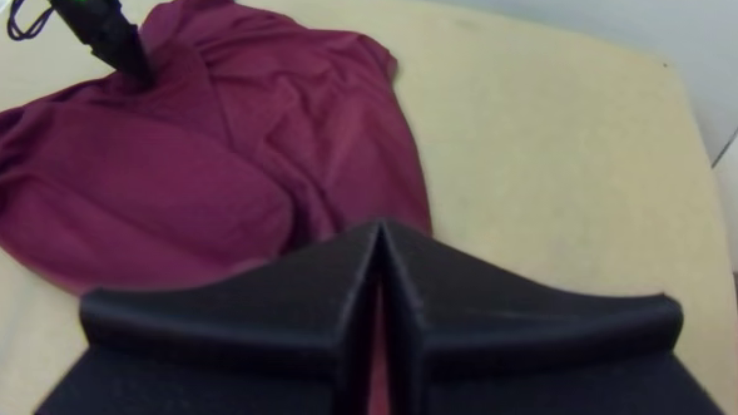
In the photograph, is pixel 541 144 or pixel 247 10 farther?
pixel 247 10

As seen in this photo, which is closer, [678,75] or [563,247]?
[563,247]

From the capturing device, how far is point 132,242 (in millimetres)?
330

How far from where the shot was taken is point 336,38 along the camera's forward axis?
0.453m

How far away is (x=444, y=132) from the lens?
15.90 inches

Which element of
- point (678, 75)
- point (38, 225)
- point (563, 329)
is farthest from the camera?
point (678, 75)

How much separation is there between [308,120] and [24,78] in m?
0.463

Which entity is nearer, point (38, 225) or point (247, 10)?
point (38, 225)

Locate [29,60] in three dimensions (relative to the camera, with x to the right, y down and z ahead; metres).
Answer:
(-0.530, -0.191, 0.483)

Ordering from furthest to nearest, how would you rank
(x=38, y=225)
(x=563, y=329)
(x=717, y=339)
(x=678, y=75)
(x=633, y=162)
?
(x=678, y=75)
(x=633, y=162)
(x=38, y=225)
(x=717, y=339)
(x=563, y=329)

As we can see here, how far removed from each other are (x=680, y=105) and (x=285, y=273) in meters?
0.550

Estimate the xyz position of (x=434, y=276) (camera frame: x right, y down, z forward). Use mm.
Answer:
(10, 10, 63)

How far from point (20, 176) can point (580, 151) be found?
58.6 cm

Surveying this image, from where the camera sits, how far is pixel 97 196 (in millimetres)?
354

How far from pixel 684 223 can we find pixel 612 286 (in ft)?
0.380

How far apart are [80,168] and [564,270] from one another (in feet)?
1.504

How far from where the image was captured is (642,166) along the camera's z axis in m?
0.376

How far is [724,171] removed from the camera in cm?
73.5

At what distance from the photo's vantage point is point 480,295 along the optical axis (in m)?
0.055

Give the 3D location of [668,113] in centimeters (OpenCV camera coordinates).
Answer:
(35.8, -9.5, 41.6)

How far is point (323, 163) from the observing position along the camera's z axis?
1.221 ft

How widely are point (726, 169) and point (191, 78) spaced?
3.467ft

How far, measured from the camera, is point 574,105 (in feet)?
1.387
